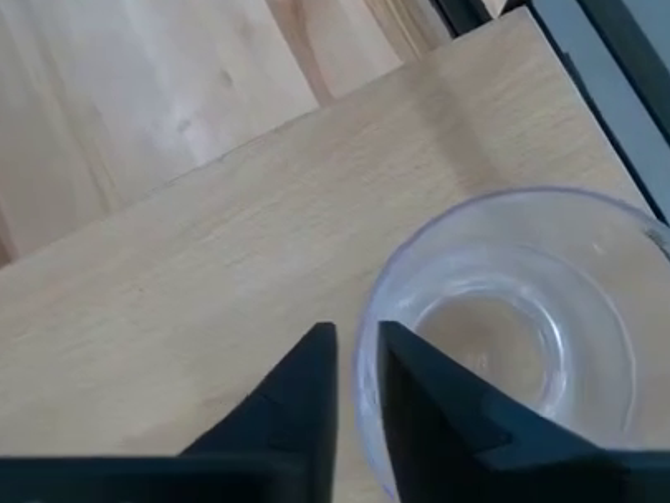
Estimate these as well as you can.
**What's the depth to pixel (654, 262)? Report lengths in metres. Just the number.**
0.178

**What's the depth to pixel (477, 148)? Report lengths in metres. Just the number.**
0.191

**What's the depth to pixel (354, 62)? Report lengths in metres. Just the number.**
0.355

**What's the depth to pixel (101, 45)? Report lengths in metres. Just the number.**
0.366

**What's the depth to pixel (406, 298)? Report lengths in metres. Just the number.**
0.184

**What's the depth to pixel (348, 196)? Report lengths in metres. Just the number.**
0.192

